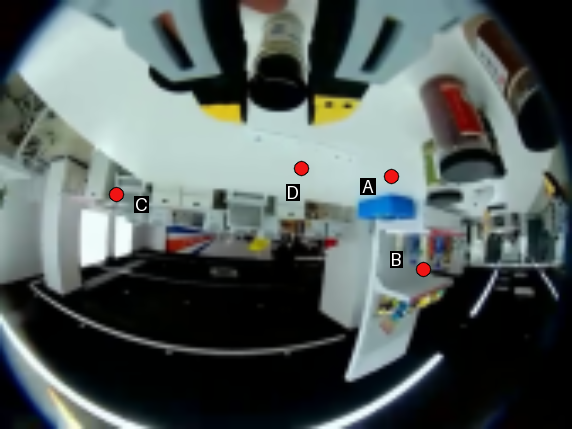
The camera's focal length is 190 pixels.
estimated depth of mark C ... 1.7 m.
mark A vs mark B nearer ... Mark A.
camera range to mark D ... 0.6 m.
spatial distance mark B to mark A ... 1.1 m.
